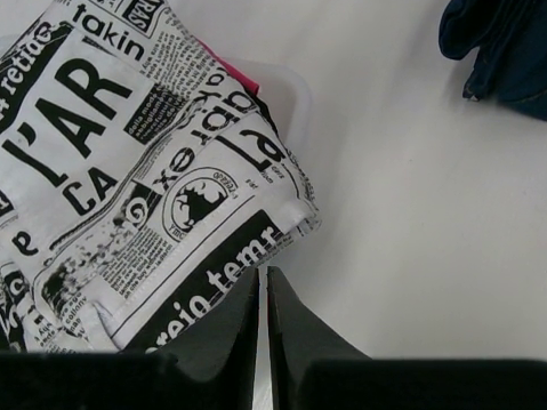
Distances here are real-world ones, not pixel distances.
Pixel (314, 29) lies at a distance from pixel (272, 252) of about 363mm.
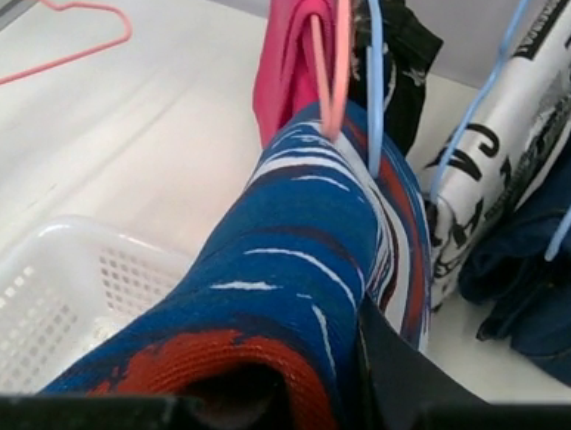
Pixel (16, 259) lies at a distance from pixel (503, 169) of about 368mm.
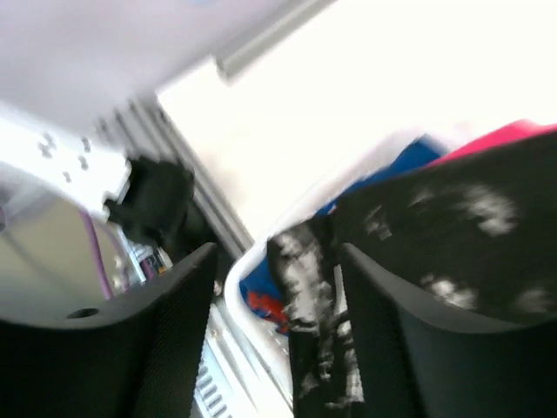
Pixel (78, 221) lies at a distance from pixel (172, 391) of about 538mm.
